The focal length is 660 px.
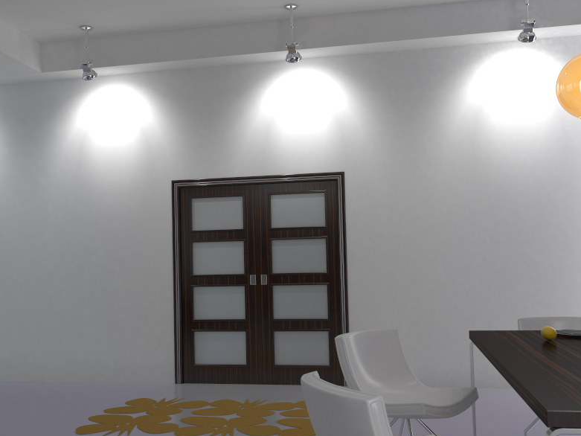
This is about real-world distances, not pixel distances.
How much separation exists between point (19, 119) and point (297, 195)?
315 cm

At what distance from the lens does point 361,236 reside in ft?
20.9

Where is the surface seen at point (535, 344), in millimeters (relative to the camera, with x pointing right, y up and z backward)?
(1154, -598, -3146)

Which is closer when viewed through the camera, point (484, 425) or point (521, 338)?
point (521, 338)

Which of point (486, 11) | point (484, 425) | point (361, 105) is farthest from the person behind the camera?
point (361, 105)

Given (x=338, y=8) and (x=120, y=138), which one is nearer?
(x=338, y=8)

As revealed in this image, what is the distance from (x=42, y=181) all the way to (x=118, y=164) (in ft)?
2.93

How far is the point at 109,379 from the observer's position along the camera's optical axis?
6.70 meters

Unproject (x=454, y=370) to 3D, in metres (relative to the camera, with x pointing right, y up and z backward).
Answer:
(1.51, -1.42, -6.16)

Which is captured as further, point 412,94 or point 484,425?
point 412,94

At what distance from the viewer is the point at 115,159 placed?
6832 millimetres

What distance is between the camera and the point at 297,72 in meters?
6.57

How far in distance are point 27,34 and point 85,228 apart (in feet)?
6.60

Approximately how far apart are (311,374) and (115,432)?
2880 millimetres

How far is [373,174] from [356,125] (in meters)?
0.51

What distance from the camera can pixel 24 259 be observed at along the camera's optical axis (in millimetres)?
6936

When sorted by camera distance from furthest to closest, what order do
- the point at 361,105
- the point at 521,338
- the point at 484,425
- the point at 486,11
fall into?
the point at 361,105, the point at 486,11, the point at 484,425, the point at 521,338

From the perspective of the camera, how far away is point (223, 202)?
665 cm

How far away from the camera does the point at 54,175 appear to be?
6936mm

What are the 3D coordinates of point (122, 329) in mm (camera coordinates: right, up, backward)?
(-1732, -1153, -6708)

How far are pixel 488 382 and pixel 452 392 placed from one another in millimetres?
2831

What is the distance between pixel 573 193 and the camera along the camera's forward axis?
6.09 meters

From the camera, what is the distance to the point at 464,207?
20.4 feet
